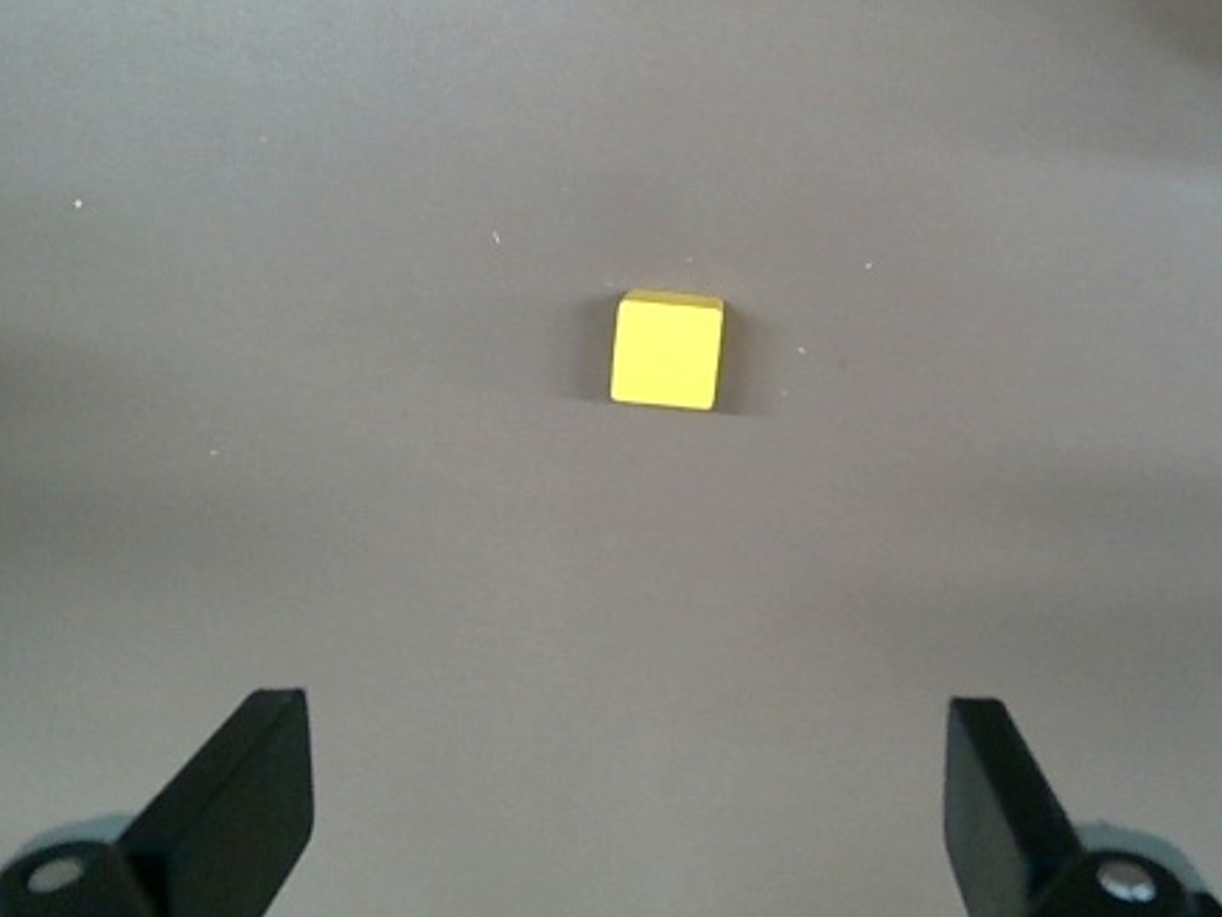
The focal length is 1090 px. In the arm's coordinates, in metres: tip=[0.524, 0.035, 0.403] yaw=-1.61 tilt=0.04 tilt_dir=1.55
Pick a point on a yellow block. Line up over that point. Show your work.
Yellow block: at (668, 332)
Spot straight below the gripper: (707, 368)
Offset right in the image ≈ -0.019 m
Offset up in the image ≈ 0.017 m
Image right, in the arm's axes = (cos(yaw), sin(yaw)) = (cos(-1.61), sin(-1.61)) = (-0.039, -0.999)
Image up, in the arm's axes = (-sin(yaw), cos(yaw)) = (0.999, -0.039)
Move = offset right * image right + offset up * image up = -0.019 * (-0.039, -0.999) + 0.017 * (0.999, -0.039) = (0.018, 0.018) m
New position = tip + move = (0.524, 0.035) + (0.018, 0.018) = (0.542, 0.053) m
Distance to move = sqrt(0.018^2 + 0.018^2) = 0.025 m
Lined up to begin with (within 0.02 m)? 0.025 >= 0.02, so no
